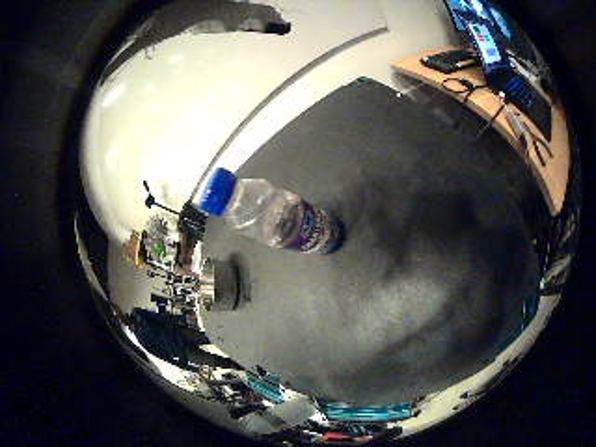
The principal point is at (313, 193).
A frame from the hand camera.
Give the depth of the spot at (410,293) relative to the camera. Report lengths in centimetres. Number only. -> 13.7
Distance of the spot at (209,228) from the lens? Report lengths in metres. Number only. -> 0.650
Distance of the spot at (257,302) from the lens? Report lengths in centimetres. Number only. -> 25.2
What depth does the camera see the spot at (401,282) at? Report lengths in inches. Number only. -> 5.9
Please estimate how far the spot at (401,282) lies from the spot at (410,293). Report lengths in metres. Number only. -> 0.021
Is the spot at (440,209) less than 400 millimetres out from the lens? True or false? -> True.
